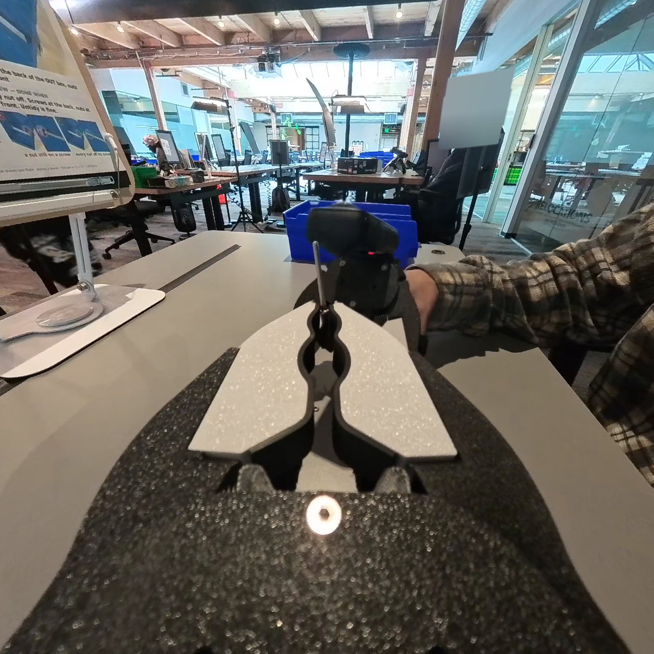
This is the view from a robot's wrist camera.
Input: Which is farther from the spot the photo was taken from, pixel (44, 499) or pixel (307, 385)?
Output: pixel (44, 499)
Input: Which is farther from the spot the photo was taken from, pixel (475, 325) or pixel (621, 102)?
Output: pixel (621, 102)
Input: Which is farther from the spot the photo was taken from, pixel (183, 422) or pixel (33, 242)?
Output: pixel (33, 242)
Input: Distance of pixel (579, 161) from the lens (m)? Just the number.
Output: 3.019
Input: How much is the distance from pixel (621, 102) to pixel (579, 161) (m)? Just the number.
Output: 0.516
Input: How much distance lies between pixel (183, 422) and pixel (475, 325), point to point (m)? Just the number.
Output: 0.377
